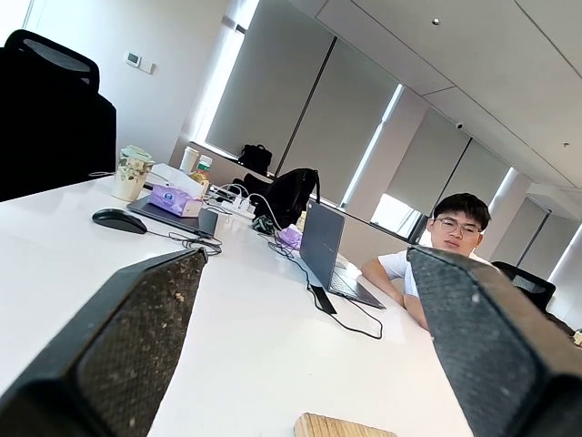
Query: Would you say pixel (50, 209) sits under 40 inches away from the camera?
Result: yes
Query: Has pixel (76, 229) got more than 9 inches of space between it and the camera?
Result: yes
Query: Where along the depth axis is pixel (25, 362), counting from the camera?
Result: Somewhere near 9.7 inches.
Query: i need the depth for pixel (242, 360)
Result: It's about 15.2 inches away.
